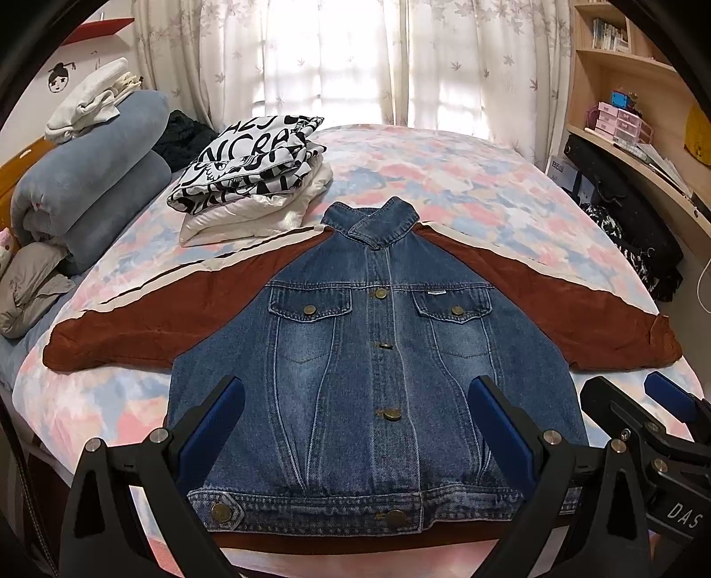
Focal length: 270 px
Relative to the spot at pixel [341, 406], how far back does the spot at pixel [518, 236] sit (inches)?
In this image, the spot at pixel [518, 236] is behind the spot at pixel [341, 406] by roughly 10.2 inches.

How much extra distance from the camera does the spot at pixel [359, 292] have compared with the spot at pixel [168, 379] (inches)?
The offset in depth of the spot at pixel [359, 292] relative to the spot at pixel [168, 379] is 4.3 inches.

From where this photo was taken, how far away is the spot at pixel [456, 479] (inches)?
In this image, the depth of the spot at pixel [456, 479] is roughly 7.4 inches.

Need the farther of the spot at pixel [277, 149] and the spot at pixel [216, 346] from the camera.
Seen from the camera, of the spot at pixel [277, 149] and the spot at pixel [216, 346] the further one is the spot at pixel [277, 149].

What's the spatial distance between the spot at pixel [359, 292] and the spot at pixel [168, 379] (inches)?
A string stretched from the spot at pixel [359, 292] to the spot at pixel [168, 379] would measure 11.8 inches.

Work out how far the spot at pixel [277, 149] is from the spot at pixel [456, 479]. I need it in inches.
The segment joining the spot at pixel [277, 149] and the spot at pixel [456, 479] has a length of 22.2 inches.

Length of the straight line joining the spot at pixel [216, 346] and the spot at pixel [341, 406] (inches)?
The actual distance between the spot at pixel [216, 346] and the spot at pixel [341, 406] is close to 6.9 inches.

